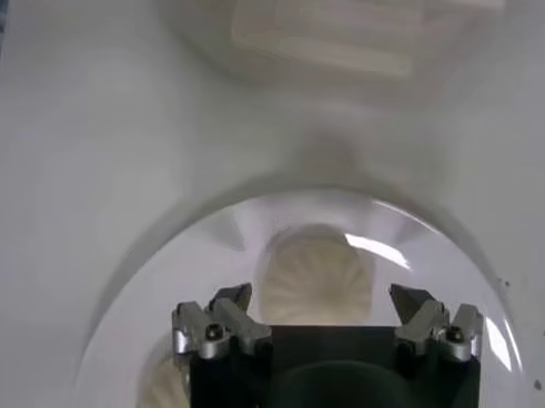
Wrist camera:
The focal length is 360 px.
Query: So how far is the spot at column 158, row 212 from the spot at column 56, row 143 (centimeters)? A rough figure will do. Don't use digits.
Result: nine centimetres
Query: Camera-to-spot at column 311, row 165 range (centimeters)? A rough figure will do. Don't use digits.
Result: twenty-eight centimetres
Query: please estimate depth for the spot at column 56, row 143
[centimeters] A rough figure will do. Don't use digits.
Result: twenty-eight centimetres
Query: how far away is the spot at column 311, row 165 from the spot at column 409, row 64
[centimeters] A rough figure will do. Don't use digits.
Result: twelve centimetres
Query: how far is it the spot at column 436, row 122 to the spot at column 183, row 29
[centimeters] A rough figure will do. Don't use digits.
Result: twenty-two centimetres
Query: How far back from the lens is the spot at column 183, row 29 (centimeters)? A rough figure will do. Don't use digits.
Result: twenty-nine centimetres
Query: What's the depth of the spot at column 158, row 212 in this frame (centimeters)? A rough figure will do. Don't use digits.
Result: twenty-eight centimetres
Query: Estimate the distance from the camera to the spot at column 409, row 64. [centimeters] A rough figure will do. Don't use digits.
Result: thirty centimetres
